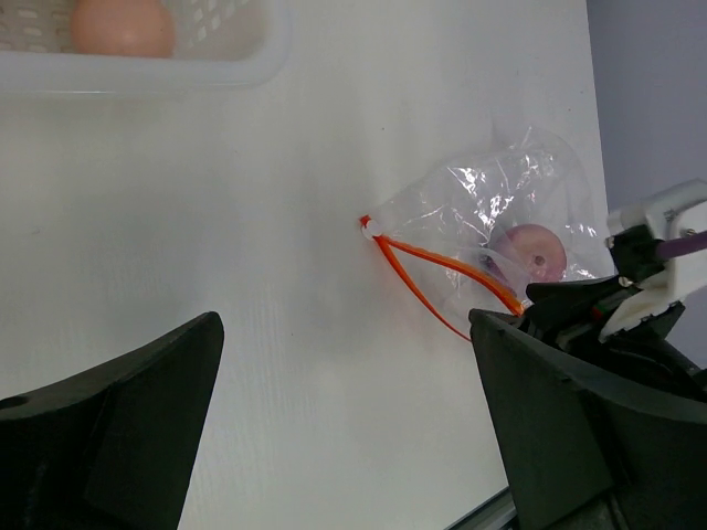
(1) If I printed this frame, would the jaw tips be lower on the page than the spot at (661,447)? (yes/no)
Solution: No.
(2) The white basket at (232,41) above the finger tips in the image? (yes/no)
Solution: Yes.
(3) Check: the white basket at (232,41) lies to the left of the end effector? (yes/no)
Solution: Yes
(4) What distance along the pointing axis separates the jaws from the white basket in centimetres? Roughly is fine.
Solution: About 16 cm.
